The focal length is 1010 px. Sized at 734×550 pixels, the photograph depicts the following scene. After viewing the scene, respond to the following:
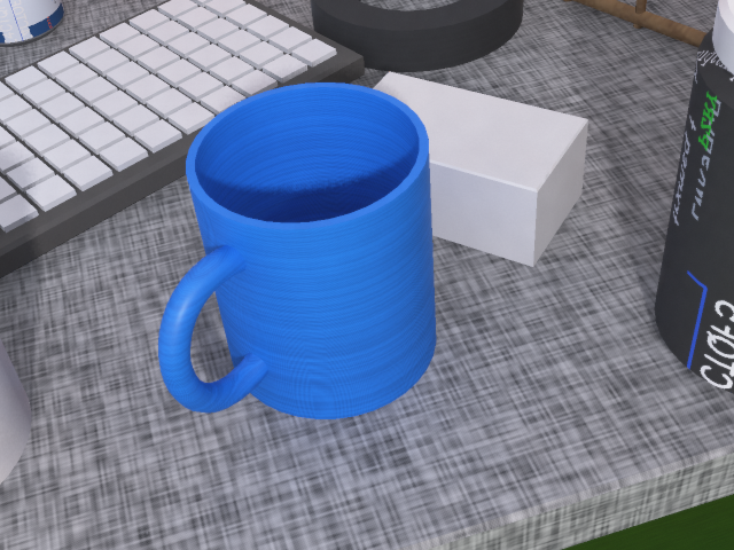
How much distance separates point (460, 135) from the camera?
0.407 m

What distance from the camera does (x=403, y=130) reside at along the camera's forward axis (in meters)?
0.342

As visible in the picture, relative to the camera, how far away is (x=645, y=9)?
20.62 inches

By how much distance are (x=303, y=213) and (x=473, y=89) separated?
152mm

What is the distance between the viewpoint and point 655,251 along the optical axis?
40.7 cm

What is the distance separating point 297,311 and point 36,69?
27.3cm

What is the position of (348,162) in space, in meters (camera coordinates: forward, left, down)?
(0.371, 0.007, -0.042)

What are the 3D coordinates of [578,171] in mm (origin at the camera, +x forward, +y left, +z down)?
(420, -87, -43)

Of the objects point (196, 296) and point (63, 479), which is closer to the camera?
point (196, 296)

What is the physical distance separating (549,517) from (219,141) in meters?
0.166

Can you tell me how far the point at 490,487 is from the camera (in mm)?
332

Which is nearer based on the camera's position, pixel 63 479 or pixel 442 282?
pixel 63 479

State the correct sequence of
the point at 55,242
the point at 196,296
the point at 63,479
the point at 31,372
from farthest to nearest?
the point at 55,242, the point at 31,372, the point at 63,479, the point at 196,296

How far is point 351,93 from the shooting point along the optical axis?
1.146 ft

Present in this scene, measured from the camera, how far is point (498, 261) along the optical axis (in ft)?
1.344

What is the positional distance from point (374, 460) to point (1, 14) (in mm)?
358

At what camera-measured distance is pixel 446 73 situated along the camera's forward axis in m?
0.513
